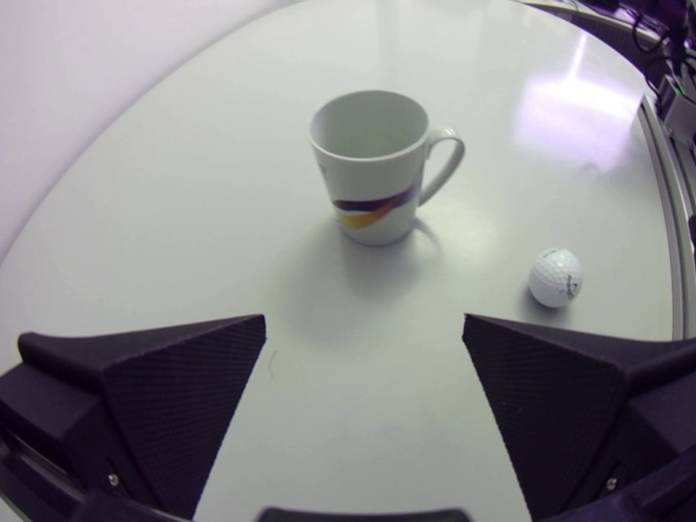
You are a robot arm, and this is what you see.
The camera is separated from the spot at pixel (562, 293) by 19.3 centimetres.
The distance separating the spot at pixel (561, 295) and the spot at pixel (189, 48) is roughly 80.8 centimetres.
In the depth comparison of the spot at pixel (115, 245) and the spot at pixel (260, 122), the closer one is the spot at pixel (115, 245).
The spot at pixel (267, 147) and the spot at pixel (562, 293) sit about 32.6 centimetres from each other.
The spot at pixel (561, 295) appears at a camera distance of 19.4 centimetres.
The spot at pixel (115, 245) and the spot at pixel (217, 191) sit about 14.1 centimetres from each other.
